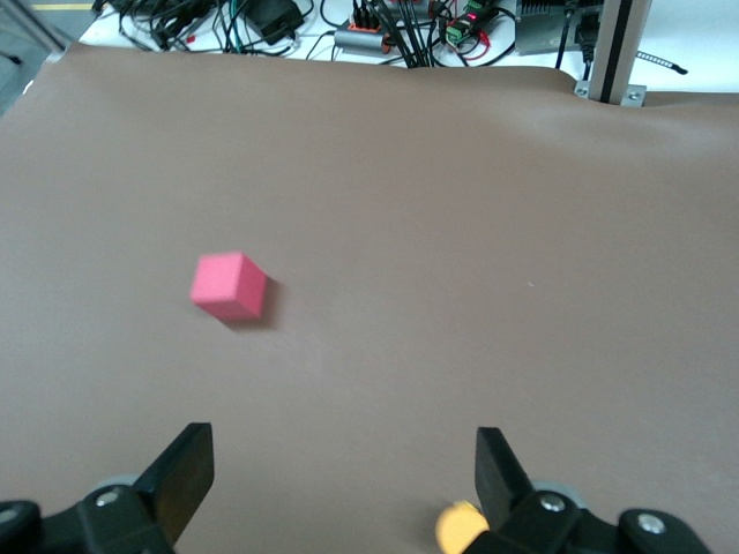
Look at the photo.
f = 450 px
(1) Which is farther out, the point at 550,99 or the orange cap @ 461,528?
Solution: point at 550,99
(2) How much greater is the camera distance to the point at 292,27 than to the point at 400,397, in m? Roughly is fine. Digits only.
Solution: 0.35
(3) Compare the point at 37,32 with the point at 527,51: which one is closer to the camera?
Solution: point at 527,51
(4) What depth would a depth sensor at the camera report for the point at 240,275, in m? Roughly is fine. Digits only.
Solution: 0.52
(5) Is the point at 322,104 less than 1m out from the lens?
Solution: yes
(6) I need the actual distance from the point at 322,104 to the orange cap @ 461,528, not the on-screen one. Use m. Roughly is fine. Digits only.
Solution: 0.59
